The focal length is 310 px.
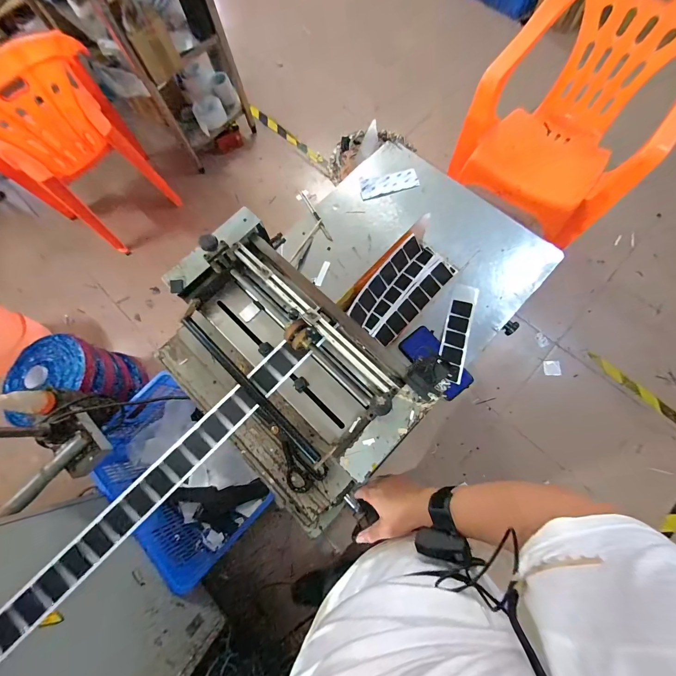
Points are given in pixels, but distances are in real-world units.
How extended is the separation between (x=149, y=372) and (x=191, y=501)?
1.883 ft

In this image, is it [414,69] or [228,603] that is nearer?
[228,603]

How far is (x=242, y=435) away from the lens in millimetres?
647

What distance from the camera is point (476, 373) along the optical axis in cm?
124.5

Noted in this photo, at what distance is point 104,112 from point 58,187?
37.4 cm

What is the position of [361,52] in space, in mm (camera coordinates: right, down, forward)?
(123, -1469, 1607)

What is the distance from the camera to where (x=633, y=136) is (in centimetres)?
99.8

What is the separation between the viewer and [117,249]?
144.7 cm

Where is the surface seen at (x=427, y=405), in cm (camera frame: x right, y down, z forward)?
(14.0, 10.4, 48.5)

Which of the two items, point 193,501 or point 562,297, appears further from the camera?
point 562,297

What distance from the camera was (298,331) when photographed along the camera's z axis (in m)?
0.56

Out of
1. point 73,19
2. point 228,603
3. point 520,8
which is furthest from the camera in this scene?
point 520,8

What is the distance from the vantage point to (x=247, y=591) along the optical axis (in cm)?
110.5

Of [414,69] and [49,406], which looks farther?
[414,69]

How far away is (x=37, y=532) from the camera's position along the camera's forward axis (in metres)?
0.71

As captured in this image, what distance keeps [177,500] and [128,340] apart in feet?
2.42

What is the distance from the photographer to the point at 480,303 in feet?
2.39

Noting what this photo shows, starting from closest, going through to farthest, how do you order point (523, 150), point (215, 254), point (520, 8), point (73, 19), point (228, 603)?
point (215, 254) → point (228, 603) → point (523, 150) → point (73, 19) → point (520, 8)

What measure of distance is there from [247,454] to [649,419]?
1432 millimetres

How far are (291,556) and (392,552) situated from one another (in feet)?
3.02

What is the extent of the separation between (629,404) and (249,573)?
5.087ft

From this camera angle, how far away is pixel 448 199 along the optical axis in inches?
30.78

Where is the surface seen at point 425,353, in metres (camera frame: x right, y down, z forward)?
(0.197, 0.036, 0.701)
